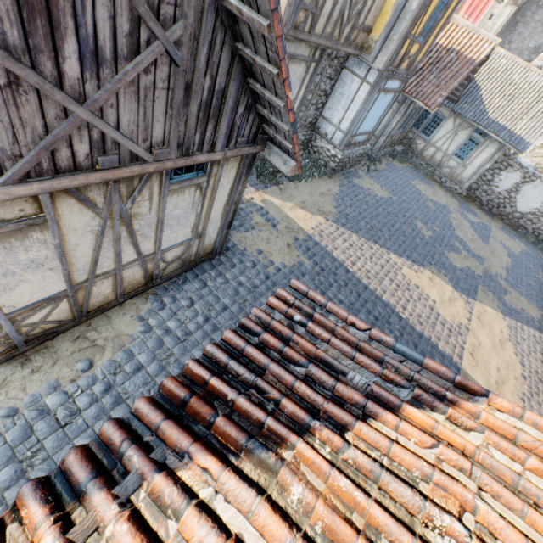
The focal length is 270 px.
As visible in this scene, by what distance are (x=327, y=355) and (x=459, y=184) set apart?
19.9 metres

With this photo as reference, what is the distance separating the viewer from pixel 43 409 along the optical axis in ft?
12.5

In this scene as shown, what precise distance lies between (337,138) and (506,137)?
10703 mm

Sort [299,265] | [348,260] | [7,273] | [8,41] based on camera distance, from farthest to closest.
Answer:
[348,260], [299,265], [7,273], [8,41]

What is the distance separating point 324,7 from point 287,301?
313 inches

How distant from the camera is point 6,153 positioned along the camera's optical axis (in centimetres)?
207

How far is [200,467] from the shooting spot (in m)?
1.43

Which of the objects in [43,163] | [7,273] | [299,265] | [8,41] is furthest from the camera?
[299,265]

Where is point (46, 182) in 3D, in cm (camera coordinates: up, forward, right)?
(78, 238, -197)

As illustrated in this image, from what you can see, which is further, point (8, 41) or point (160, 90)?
point (160, 90)

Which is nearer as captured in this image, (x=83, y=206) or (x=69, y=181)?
(x=69, y=181)

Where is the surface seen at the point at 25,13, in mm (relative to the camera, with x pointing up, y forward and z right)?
(1568, 1653, -1501)

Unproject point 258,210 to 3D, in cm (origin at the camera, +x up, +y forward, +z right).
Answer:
(190, 852, -41)

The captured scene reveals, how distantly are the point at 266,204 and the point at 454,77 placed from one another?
11.5 m

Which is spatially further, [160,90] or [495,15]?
[495,15]

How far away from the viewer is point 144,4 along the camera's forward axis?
2.02 m

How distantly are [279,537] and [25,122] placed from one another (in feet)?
10.1

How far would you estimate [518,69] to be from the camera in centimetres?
1491

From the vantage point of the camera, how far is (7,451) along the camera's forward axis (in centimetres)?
345

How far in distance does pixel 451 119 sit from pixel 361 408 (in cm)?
2017

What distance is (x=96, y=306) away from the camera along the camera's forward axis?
4.69 metres

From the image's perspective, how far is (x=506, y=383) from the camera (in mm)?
7852

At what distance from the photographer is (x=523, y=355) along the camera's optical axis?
29.6 ft
